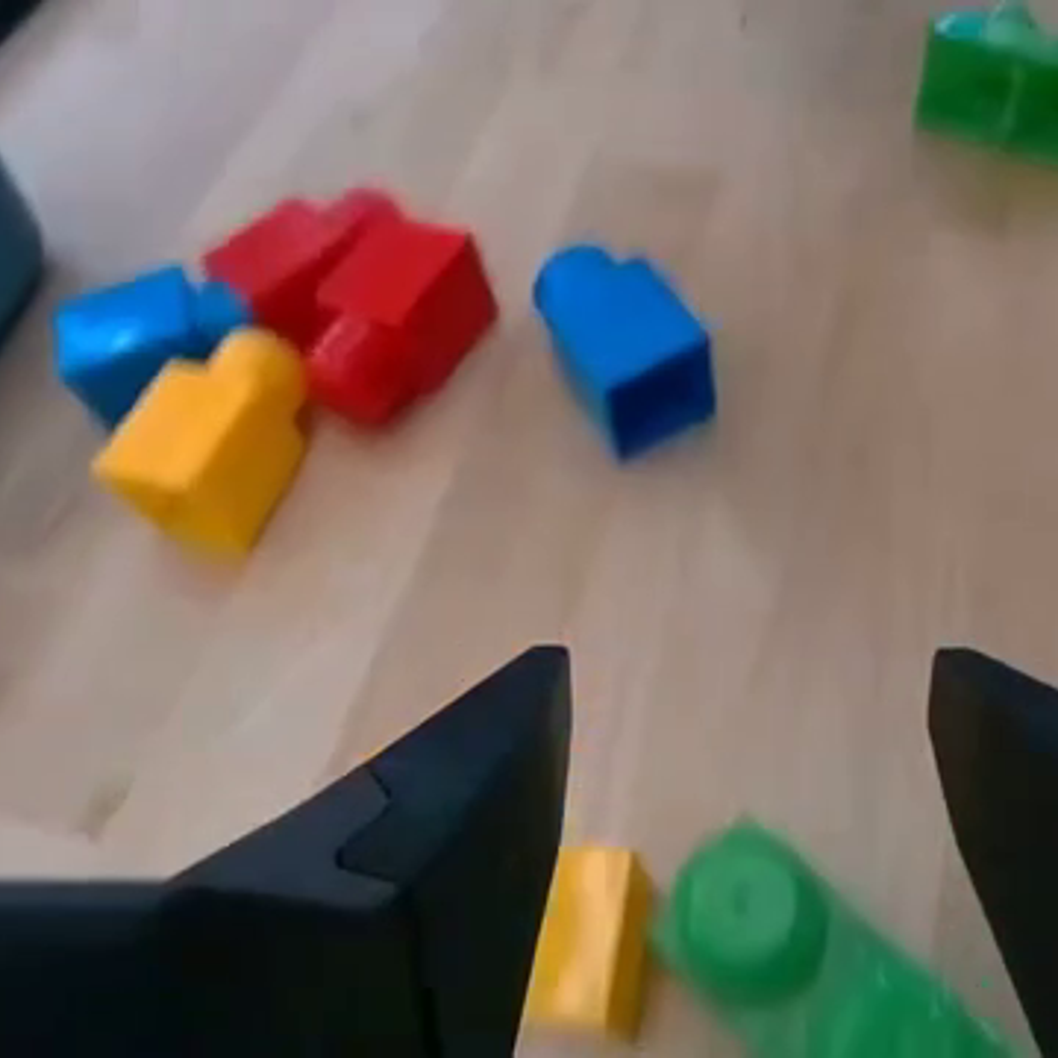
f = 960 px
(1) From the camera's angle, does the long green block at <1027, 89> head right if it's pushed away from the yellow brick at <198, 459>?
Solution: Yes.
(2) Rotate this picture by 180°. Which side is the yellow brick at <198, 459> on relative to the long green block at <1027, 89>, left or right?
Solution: Right.
